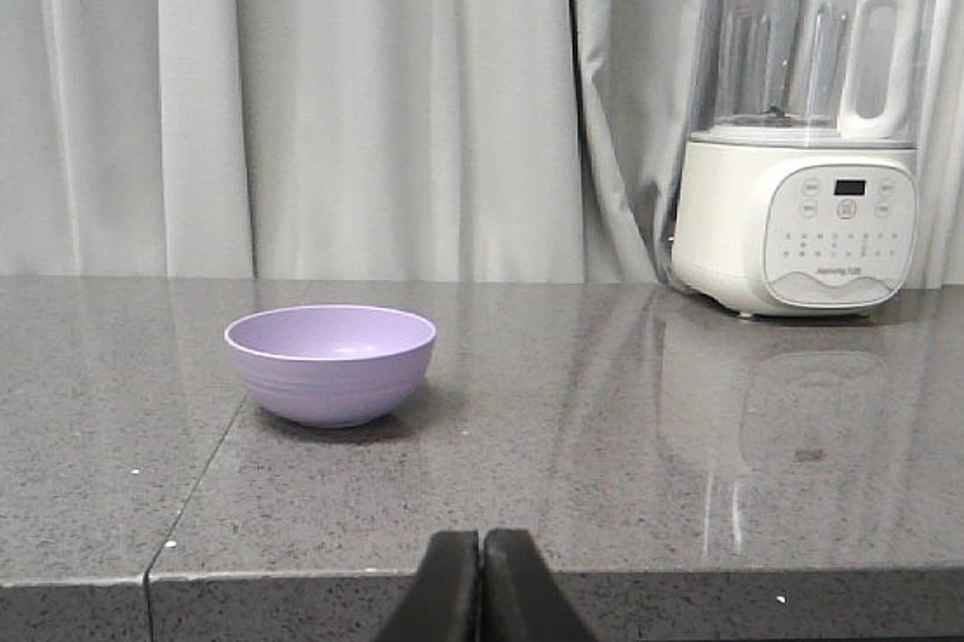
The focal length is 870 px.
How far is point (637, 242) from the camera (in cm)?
102.5
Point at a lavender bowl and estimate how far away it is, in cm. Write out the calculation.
Pixel: (328, 366)
Opposite edges: (237, 366), (427, 366)
Size in the image = 427 - 237 = 190 px
True size ≈ 11.5 cm
Distance = focal length * true size / size in the image = 870 * 11.5 / 190 = 52.7 cm
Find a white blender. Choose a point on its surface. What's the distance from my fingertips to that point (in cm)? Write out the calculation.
Where the fingertips would meet: pixel (485, 594), depth ≈ 12.0 cm
White blender: pixel (799, 188), depth ≈ 79.5 cm
Forward = object depth - fingertip depth = 79.5 - 12.0 = 67.5 cm
Right of the fingertips ≈ 28.6 cm
Down from the fingertips ≈ -20.2 cm
Straight-line distance = sqrt(forward^2 + right^2 + down^2) = sqrt(67.5^2 + 28.6^2 + (-20.2)^2) = 76.0 cm
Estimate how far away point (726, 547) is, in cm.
42.6
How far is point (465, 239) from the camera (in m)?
1.018
